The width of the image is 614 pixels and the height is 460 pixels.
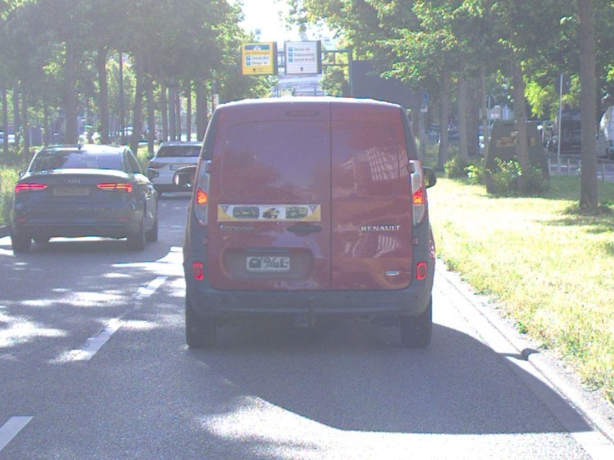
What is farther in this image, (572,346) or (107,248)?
(107,248)

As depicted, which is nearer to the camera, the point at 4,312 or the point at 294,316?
the point at 294,316

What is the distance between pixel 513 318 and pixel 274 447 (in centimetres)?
739

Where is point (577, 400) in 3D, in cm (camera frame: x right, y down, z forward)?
(155, 97, 1280)

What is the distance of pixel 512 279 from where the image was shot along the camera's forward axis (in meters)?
21.0

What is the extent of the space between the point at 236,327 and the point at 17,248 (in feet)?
47.0

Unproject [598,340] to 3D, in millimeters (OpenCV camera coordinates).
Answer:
(1969, 741, 15022)

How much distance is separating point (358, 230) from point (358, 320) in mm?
592

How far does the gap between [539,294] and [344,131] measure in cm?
468

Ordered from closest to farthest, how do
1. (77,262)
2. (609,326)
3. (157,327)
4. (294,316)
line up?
(294,316), (609,326), (157,327), (77,262)

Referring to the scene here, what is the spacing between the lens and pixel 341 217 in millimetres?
14637

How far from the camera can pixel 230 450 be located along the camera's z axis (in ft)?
34.9

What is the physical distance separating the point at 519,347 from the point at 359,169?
2.07m

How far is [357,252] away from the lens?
1466 centimetres

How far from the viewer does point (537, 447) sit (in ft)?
35.7

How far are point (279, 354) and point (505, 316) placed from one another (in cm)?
346

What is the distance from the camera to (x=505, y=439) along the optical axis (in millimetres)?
11112

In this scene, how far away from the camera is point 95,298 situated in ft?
67.4

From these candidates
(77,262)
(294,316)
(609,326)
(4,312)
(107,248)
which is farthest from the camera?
(107,248)

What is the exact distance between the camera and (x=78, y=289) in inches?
844

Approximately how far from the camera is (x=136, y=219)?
27.8 m

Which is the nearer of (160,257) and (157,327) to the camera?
(157,327)

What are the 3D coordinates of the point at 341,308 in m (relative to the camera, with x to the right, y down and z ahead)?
(0.23, 0.51, 14.58)
